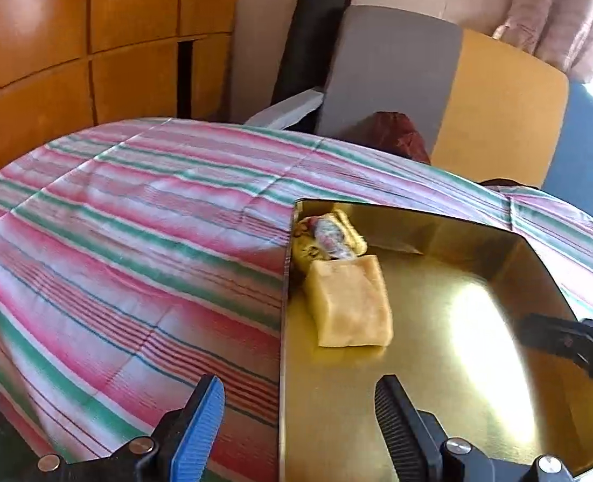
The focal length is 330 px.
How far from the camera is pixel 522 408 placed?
0.207 m

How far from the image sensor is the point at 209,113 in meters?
1.242

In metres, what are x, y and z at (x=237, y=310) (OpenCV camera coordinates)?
(-0.049, 0.057, 0.267)

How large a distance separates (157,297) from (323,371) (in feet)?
0.509

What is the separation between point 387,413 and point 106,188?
17.77 inches

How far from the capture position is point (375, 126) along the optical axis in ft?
3.111

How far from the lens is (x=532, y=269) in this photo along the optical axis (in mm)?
300

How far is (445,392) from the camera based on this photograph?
0.718ft

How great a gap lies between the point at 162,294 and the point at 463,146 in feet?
3.116

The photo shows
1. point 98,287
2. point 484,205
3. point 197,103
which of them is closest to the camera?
point 98,287

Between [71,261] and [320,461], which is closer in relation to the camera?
[320,461]

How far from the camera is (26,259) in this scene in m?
0.284

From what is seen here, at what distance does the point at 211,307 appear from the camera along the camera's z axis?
267 millimetres

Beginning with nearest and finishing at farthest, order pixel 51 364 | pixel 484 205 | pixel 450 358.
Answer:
1. pixel 51 364
2. pixel 450 358
3. pixel 484 205

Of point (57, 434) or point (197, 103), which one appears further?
point (197, 103)

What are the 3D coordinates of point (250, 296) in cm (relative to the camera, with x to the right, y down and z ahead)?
(-4.0, 4.8, 28.1)

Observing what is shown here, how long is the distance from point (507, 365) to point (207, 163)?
0.464 meters

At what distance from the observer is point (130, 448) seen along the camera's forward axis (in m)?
0.064

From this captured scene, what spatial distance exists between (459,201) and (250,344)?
0.399 m

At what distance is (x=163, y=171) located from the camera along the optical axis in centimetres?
45.3

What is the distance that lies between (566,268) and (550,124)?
65.3 cm

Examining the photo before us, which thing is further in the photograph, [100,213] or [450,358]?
[100,213]

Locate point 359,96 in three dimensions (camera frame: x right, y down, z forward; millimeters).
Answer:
(194, -460, 965)
